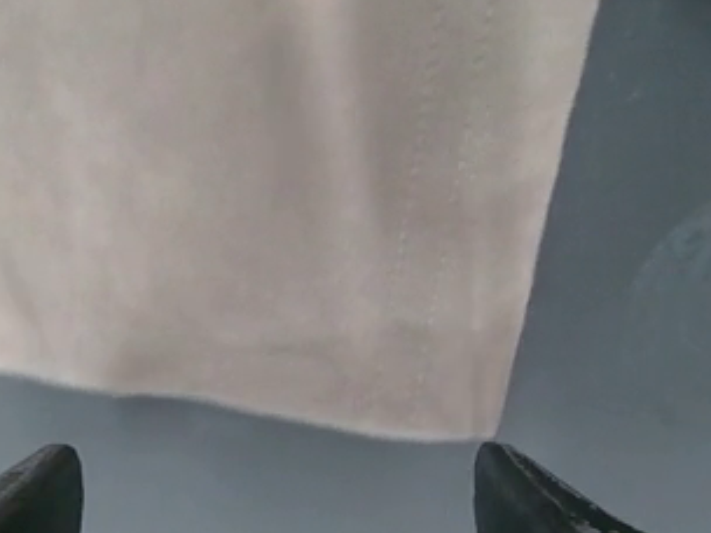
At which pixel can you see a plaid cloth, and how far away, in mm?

plaid cloth not found

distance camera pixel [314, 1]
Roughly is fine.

129mm

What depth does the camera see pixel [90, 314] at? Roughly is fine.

148mm

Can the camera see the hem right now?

yes

